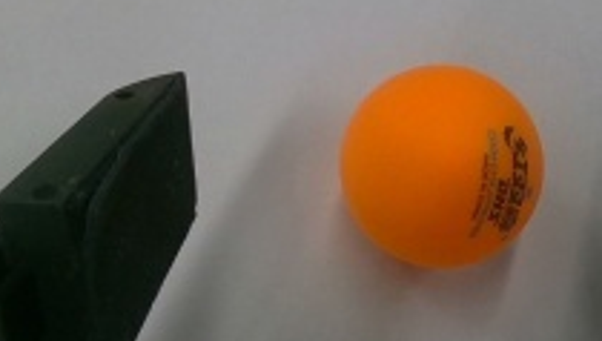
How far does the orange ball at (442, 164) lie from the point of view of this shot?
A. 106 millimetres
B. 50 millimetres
A
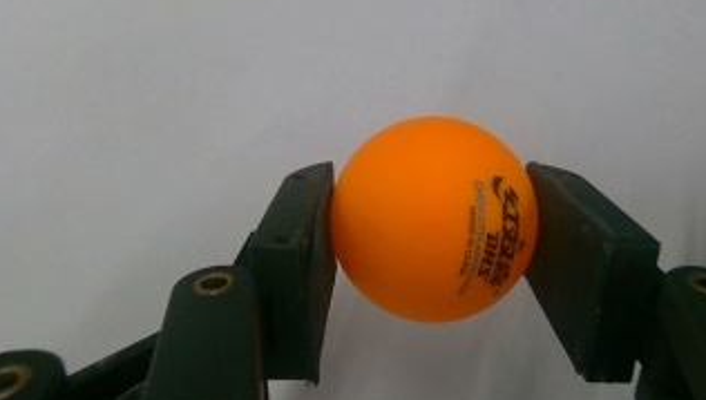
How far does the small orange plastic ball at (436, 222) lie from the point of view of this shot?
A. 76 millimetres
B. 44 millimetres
A
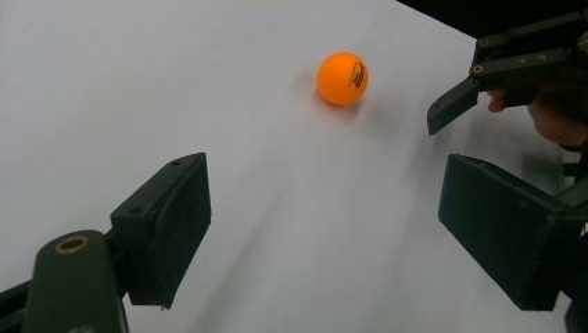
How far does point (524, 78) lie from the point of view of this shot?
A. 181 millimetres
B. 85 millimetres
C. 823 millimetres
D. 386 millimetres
A
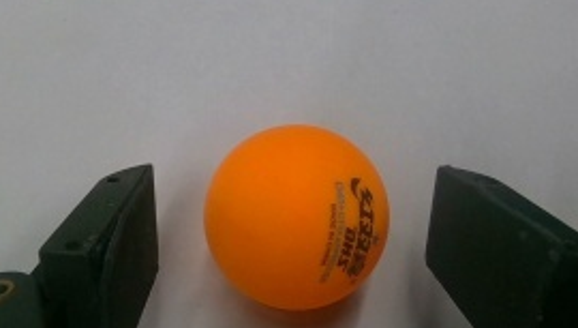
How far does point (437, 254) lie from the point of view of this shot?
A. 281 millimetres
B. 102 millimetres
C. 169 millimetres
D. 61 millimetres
B
